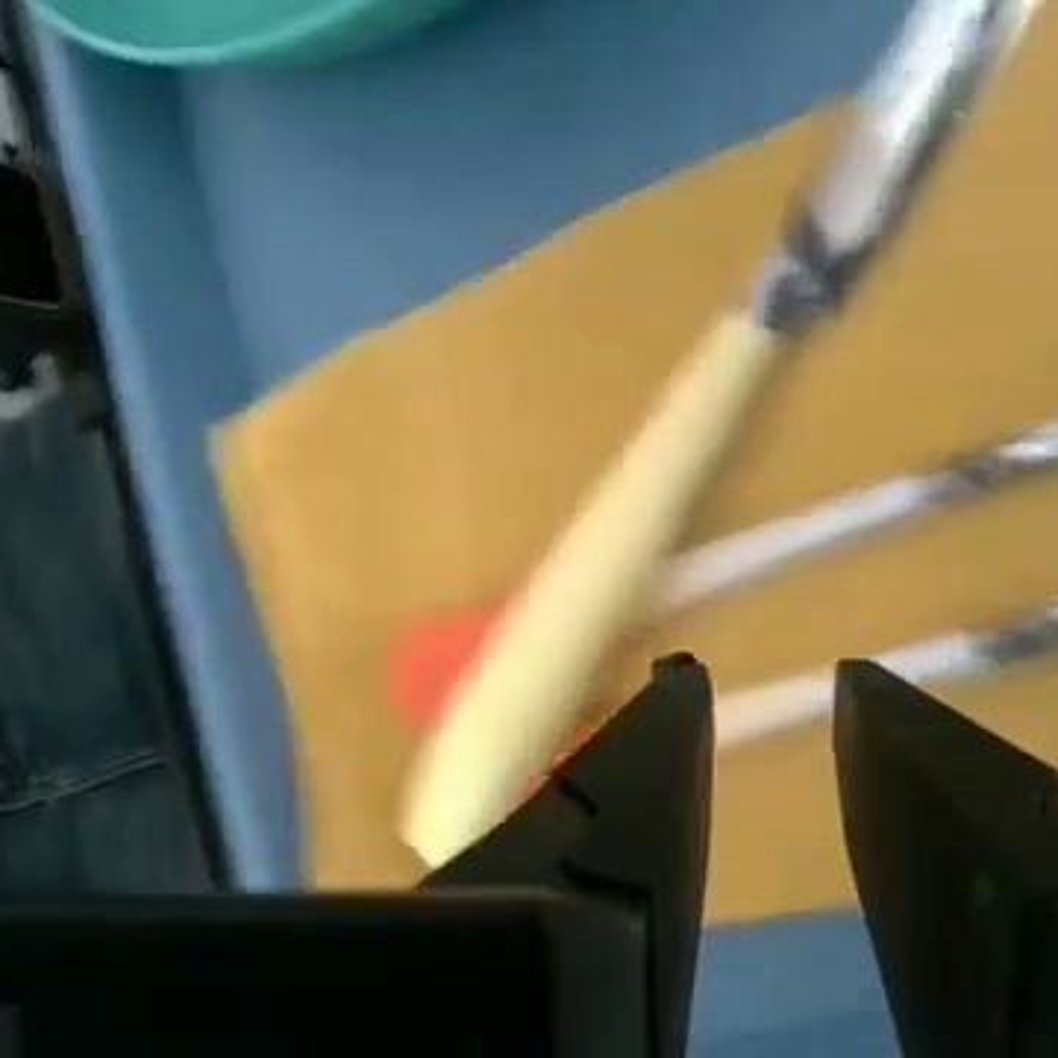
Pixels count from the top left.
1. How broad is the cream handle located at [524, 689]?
1.9 cm
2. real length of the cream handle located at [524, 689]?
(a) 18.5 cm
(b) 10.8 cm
(b)
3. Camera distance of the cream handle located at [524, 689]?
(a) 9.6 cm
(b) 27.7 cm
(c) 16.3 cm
(c)
